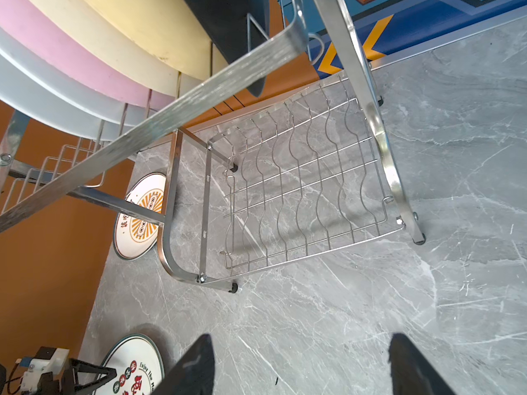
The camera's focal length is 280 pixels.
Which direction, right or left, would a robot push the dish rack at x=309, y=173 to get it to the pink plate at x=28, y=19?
Left
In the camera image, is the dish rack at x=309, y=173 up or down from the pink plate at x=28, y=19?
Down
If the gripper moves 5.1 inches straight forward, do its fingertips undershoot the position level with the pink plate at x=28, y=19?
No
